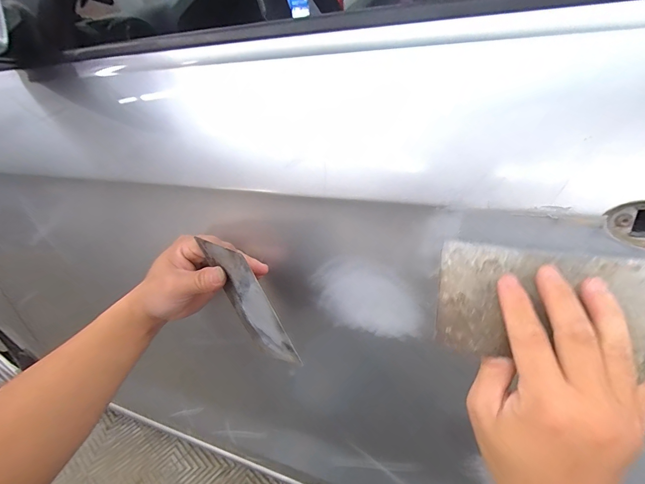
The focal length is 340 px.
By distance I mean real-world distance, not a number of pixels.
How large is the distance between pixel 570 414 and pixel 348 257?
18.5cm

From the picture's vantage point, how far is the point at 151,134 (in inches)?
18.64

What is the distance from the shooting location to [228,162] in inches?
21.26

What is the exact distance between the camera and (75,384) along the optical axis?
0.964ft

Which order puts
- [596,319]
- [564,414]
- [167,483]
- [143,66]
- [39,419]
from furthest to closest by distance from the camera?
[167,483] → [143,66] → [39,419] → [596,319] → [564,414]

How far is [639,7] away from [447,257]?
0.617 feet

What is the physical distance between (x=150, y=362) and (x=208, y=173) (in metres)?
0.305

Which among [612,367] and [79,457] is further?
[79,457]

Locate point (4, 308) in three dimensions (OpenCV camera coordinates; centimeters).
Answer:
(-89.1, 18.7, 95.5)

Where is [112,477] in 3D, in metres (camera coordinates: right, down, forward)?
(-0.518, 0.580, 0.838)

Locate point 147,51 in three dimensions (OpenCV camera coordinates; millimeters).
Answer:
(-177, -192, 344)

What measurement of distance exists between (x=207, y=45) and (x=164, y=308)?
0.787 ft

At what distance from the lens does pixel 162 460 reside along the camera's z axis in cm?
87.2

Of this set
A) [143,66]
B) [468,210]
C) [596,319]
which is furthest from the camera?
[143,66]

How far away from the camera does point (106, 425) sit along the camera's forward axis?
0.942 metres

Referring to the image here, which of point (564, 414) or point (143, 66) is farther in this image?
point (143, 66)

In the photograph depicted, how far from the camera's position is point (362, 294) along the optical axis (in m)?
0.316

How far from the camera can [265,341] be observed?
319mm

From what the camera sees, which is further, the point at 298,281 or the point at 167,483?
the point at 167,483

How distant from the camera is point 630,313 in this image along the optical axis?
0.654 feet

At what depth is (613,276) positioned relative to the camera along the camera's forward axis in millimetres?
209

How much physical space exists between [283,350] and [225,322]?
0.144 m

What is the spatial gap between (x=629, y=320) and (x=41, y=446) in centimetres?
44.3
